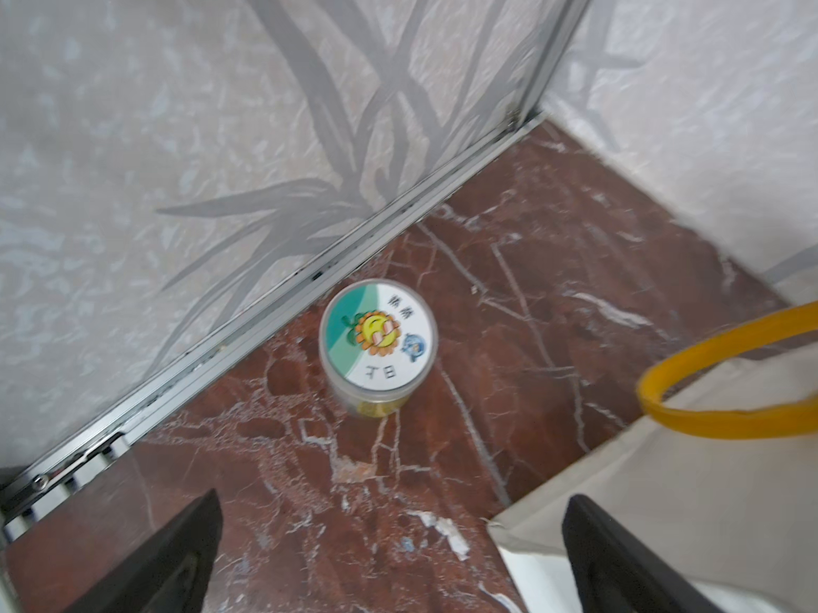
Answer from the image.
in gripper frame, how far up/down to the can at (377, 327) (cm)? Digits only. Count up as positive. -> -3.2
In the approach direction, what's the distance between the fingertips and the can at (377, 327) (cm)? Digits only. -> 15.4
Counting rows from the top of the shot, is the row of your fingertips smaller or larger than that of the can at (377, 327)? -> larger
